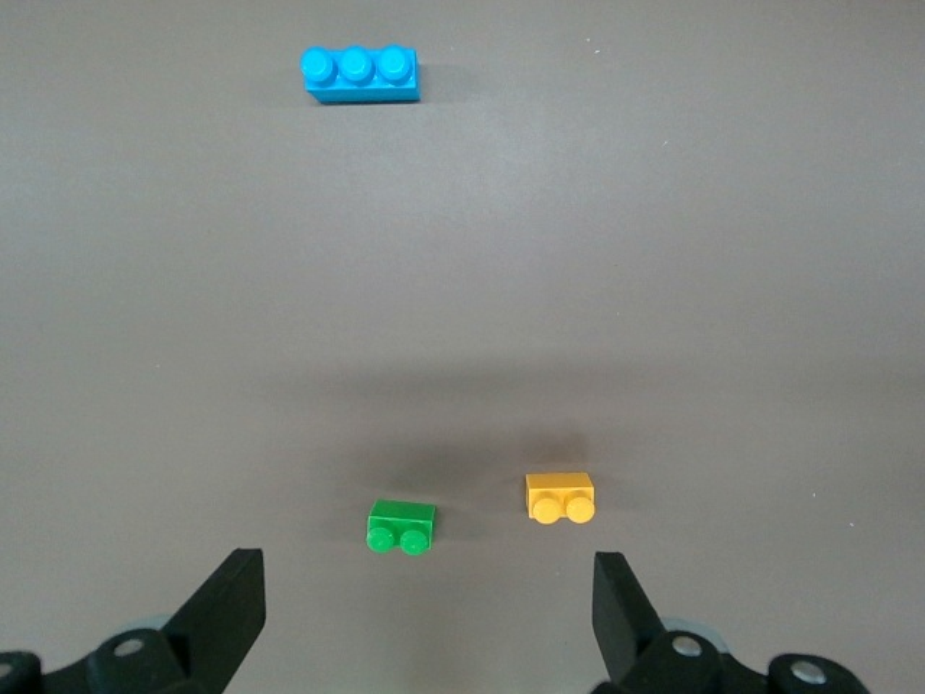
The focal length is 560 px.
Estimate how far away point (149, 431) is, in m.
0.565
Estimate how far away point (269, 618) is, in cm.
60.3
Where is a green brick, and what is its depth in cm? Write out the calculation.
Location: (399, 524)
Edges: (367, 524), (432, 530)
Size in pixels = sqrt((432 - 367)^2 + (530 - 524)^2) = 65 px
Physical size ≈ 6.2 cm
Distance from the camera = focal length * physical size / size in pixels = 560 * 6.2 / 65 = 53.4 cm
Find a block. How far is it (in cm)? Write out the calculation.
Location: (351, 75)
Edges: (304, 75), (417, 73)
Size in pixels = sqrt((417 - 304)^2 + (75 - 73)^2) = 113 px
Physical size ≈ 9.2 cm
Distance from the camera = focal length * physical size / size in pixels = 560 * 9.2 / 113 = 45.6 cm
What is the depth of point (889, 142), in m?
0.505
